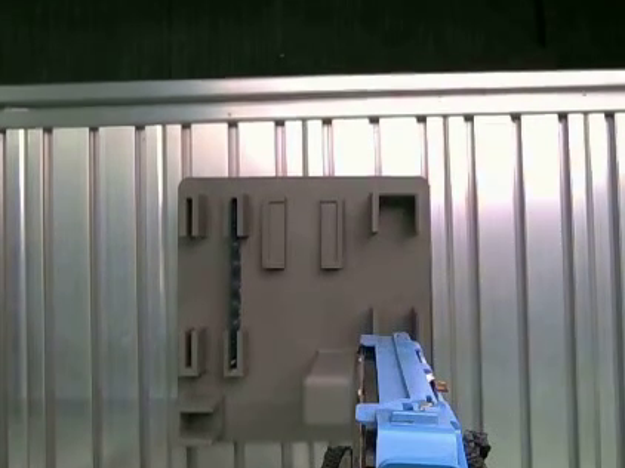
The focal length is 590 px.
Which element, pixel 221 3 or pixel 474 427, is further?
pixel 221 3

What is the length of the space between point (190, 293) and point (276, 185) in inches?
4.45

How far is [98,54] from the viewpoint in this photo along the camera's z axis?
1331 mm

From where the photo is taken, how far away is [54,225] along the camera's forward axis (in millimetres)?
512

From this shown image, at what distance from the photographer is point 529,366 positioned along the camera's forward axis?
47.3 cm

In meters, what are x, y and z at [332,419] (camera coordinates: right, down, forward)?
(0.012, 0.109, 0.344)

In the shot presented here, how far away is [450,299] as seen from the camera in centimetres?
48.0

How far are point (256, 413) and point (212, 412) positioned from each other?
0.04 metres

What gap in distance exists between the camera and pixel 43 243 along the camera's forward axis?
513 mm

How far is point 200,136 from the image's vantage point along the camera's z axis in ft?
1.65

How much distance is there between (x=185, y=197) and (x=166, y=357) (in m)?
0.14

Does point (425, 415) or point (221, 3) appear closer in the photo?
point (425, 415)

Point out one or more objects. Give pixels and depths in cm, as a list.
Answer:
- grey fixture plate (301,308): 48.1 cm
- disk (405,405): 16.6 cm

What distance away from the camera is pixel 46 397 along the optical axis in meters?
0.51

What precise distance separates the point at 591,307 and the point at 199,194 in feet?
1.10

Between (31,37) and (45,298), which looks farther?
(31,37)

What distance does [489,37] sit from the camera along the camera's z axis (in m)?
1.25

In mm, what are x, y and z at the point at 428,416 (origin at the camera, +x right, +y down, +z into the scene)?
(30, 48, 151)
